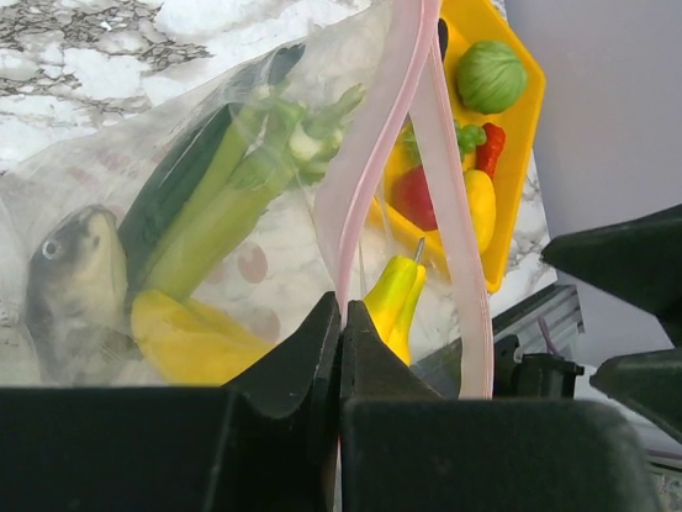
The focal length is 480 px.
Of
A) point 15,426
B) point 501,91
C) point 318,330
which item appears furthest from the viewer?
point 501,91

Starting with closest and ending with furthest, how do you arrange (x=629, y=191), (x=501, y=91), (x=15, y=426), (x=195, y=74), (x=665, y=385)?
(x=15, y=426), (x=665, y=385), (x=195, y=74), (x=501, y=91), (x=629, y=191)

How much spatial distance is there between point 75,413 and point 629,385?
0.172 m

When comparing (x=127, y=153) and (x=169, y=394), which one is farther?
(x=127, y=153)

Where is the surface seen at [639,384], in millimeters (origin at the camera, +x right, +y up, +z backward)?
(100, -43, -156)

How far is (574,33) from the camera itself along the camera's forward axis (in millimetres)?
746

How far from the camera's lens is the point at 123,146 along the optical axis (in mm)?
387

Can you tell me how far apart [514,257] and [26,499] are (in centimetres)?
78.5

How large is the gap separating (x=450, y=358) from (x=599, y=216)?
1.252ft

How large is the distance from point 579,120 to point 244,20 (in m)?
0.570

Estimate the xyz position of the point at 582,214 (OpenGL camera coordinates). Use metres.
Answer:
(0.415, 0.072, -0.807)

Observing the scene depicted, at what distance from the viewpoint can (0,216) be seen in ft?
1.143

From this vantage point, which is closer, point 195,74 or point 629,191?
point 195,74

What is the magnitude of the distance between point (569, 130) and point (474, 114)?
208mm

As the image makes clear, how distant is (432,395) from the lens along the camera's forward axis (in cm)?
7.4

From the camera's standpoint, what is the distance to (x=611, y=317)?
0.823m

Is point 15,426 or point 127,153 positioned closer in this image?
point 15,426

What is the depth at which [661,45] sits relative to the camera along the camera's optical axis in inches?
26.08

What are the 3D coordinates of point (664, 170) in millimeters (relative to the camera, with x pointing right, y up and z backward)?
(488, 128, -700)

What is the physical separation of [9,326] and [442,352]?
470mm

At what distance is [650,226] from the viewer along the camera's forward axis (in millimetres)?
212

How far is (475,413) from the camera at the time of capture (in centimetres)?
3.2

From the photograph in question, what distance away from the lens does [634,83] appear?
70.0 centimetres
